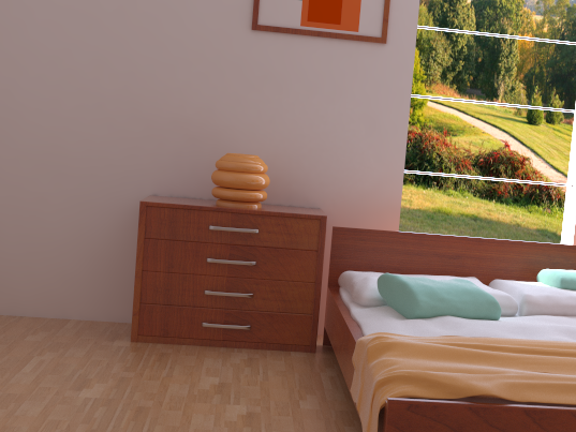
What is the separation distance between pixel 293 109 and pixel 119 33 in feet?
2.87

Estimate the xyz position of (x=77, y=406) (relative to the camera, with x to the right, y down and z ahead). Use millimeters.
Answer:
(-693, 633, 3212)

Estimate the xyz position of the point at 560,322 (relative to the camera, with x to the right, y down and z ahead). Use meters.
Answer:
(1.09, 0.43, 3.72)

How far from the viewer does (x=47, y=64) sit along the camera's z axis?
452 centimetres

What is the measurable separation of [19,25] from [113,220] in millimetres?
985

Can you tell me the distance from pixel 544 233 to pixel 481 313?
131 inches

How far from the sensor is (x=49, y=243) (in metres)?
4.59

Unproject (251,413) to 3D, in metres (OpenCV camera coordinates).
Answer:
(-0.12, 0.68, 3.26)

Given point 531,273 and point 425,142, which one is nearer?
point 531,273

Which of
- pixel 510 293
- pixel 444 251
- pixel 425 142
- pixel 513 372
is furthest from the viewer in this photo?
pixel 425 142

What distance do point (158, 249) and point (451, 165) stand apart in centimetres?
311

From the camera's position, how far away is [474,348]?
9.77 feet

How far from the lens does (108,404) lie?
326cm

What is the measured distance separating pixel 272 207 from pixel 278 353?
2.27 ft

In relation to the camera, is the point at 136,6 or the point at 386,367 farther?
the point at 136,6

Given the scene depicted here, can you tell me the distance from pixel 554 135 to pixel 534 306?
10.3ft

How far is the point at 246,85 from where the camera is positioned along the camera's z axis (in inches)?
179

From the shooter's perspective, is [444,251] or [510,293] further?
[444,251]

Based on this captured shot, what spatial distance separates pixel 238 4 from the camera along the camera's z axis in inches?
178

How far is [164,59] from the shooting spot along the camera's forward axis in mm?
4535

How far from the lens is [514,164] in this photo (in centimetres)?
673

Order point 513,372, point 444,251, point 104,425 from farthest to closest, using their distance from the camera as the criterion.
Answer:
point 444,251, point 104,425, point 513,372

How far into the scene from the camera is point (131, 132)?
15.0 feet
